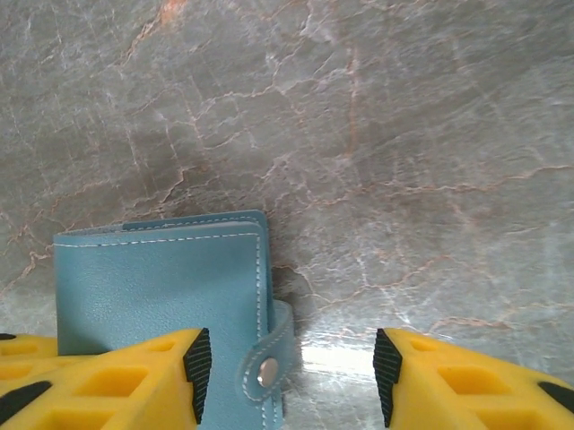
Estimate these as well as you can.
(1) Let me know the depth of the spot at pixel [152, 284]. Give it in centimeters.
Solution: 11.9 cm
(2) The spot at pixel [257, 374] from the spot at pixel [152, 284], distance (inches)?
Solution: 1.8 in
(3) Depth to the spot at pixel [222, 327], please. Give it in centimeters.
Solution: 12.7 cm
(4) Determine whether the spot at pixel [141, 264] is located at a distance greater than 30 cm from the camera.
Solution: no
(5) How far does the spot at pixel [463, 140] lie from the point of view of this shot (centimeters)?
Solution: 13.2 cm
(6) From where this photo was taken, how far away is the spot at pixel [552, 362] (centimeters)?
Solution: 13.4 cm
